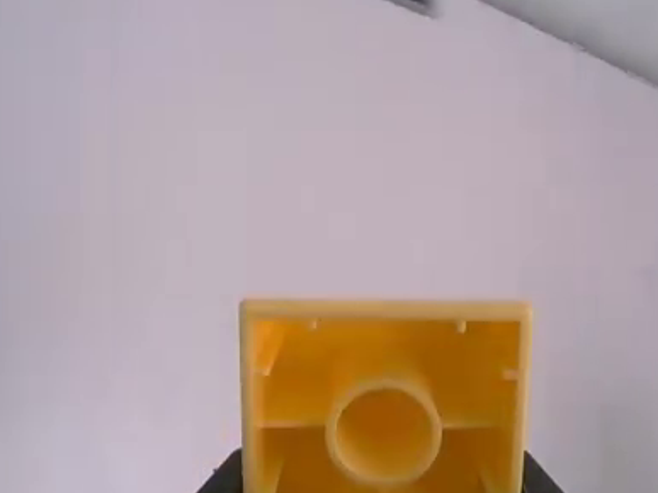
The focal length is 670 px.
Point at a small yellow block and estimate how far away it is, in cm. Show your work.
Position in the image: (383, 408)
Edges: (243, 474), (521, 474)
Size in the image = 521 - 243 = 278 px
True size ~ 3.2 cm
Depth = focal length * true size / size in the image = 670 * 3.2 / 278 = 7.7 cm
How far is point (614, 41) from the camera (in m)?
0.570
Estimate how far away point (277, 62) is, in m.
0.314
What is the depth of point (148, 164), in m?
0.255
